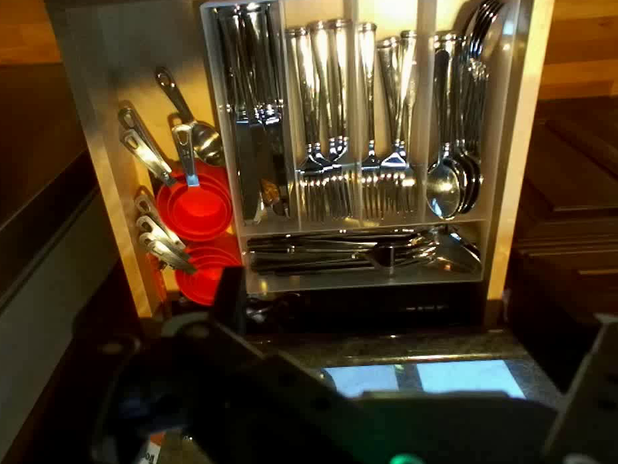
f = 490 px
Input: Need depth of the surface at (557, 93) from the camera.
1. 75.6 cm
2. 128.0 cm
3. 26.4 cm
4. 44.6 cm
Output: 2
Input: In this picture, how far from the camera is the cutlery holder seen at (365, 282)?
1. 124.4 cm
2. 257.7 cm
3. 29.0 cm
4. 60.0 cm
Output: 4
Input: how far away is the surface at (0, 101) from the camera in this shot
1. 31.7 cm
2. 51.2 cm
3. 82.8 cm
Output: 3
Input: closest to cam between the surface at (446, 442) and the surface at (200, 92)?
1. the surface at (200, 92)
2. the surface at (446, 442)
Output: 2
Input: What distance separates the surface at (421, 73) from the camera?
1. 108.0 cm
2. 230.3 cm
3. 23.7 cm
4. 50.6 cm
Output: 4
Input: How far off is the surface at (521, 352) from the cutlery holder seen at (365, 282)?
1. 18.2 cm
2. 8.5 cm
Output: 1
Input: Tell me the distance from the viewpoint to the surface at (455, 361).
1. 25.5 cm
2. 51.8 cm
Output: 2
